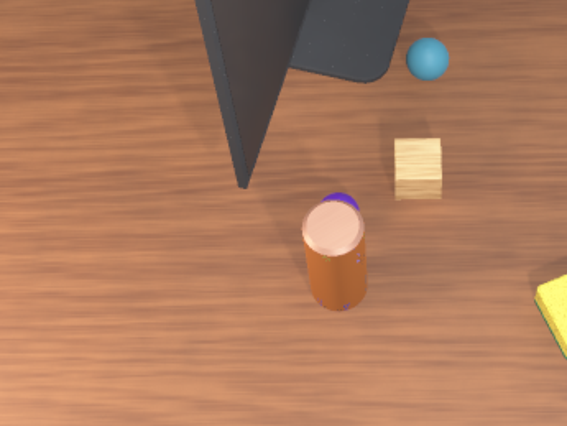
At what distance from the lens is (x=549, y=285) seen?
1.271m

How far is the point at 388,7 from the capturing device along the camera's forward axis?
1440mm

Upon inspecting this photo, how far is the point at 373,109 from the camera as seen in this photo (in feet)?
4.596

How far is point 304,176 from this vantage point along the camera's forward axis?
1374mm

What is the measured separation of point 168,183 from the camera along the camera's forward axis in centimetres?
138.2

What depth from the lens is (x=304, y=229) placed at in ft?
3.946

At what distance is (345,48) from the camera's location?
1.423 m

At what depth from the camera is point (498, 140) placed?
1.375 meters

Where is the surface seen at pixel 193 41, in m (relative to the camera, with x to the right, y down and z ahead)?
(-0.093, -0.176, 1.452)

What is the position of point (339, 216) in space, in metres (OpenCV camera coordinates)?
(0.048, 0.003, 1.204)

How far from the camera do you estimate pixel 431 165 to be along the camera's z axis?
4.330 ft
